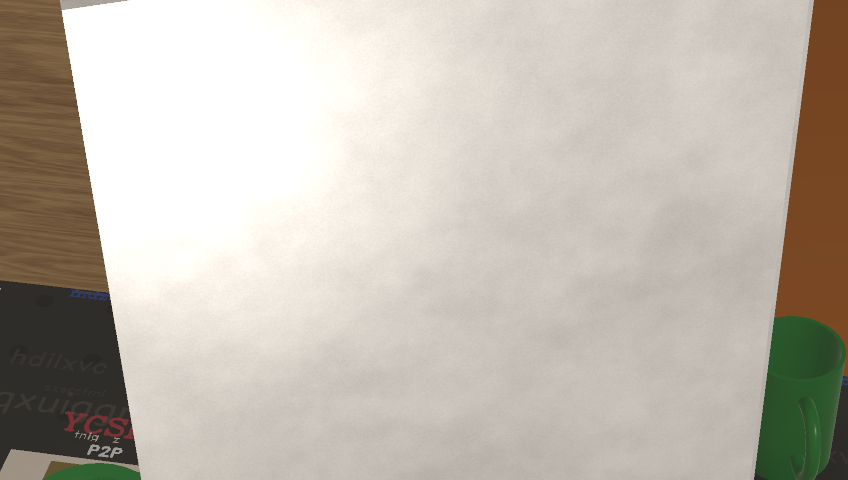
Measured from the camera, the farther of the mug at (800, 402) and pixel (241, 189) is the mug at (800, 402).
From the lens, pixel (810, 145) is about 124.0 inches away.
The range offset of pixel (46, 181) beyond pixel (223, 363) is 70.6 inches.
The depth of pixel (804, 177) is 121.5 inches.
The estimated depth of pixel (283, 360) from the camera is 32.5 inches.
The distance between the lens and pixel (546, 279) is 32.8 inches.
